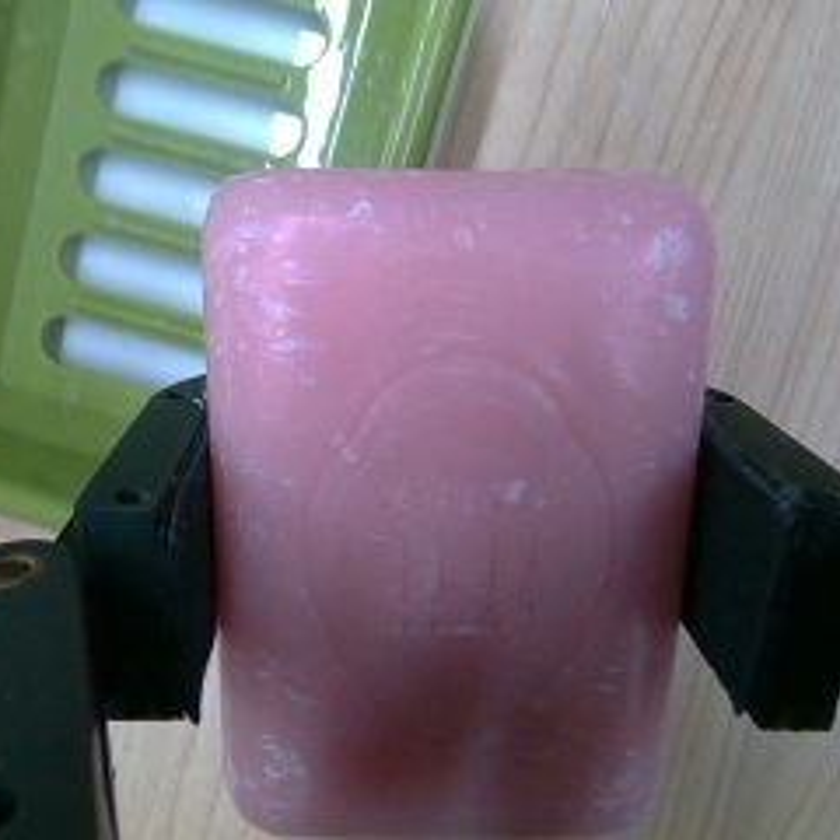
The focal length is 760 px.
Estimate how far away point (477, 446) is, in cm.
6.7
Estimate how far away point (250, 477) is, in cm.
7.2
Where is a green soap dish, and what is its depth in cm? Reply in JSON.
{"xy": [78, 110], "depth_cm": 14.8}
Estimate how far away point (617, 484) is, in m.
0.069
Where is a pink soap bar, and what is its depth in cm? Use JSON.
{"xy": [456, 313], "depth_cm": 6.6}
